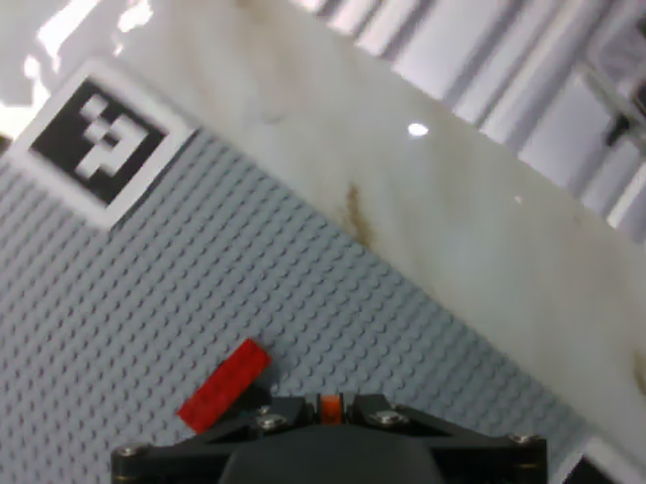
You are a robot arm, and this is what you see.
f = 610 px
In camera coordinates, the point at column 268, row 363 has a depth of 29.6 cm.
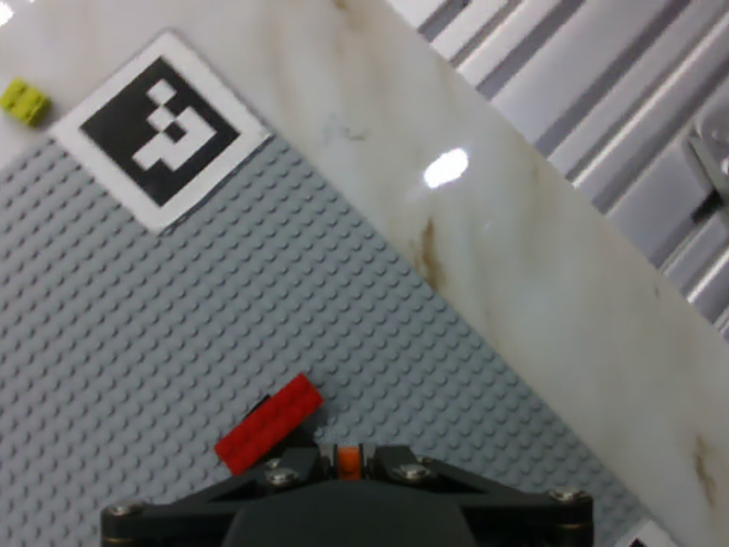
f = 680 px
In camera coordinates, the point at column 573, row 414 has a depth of 32.8 cm.
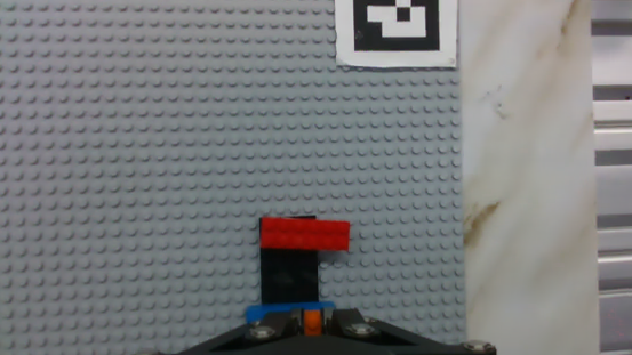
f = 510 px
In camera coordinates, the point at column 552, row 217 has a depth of 31.3 cm.
